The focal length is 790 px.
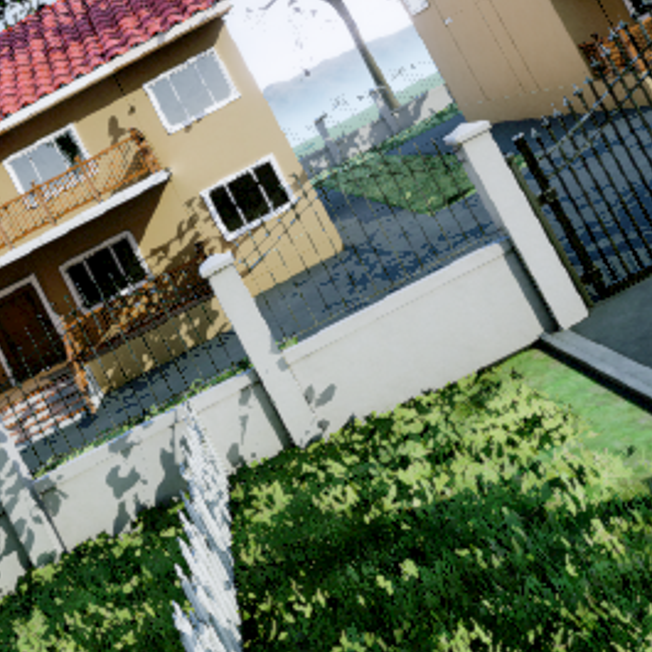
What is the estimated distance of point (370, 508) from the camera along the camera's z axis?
26.3 ft

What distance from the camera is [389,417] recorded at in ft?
31.7

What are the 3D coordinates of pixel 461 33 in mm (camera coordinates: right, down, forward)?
(4302, -9443, 25307)

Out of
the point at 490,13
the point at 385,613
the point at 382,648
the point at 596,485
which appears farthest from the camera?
the point at 490,13

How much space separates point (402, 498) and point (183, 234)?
41.3ft

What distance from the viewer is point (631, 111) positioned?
18896 mm

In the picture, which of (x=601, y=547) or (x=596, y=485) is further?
(x=596, y=485)

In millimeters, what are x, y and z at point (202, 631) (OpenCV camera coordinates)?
(-876, 1948, 5720)

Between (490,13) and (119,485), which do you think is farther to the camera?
(490,13)

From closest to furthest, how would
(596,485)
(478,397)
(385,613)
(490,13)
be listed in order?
1. (385,613)
2. (596,485)
3. (478,397)
4. (490,13)

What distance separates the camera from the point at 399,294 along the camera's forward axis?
9.71 m

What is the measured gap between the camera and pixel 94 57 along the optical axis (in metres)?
17.6

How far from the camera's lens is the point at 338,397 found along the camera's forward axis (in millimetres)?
9878

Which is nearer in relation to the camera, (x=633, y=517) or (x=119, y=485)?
(x=633, y=517)

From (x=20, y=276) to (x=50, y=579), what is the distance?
1119 cm

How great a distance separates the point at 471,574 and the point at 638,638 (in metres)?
1.38

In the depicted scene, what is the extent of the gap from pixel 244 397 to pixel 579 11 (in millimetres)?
14802

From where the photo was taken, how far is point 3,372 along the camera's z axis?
63.1 feet

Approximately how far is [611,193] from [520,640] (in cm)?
983

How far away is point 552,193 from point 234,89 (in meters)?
10.8

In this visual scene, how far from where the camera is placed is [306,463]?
9227 millimetres

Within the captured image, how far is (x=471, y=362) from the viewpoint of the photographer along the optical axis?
10027mm

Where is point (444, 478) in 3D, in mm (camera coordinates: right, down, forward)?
(958, 1260, 7937)
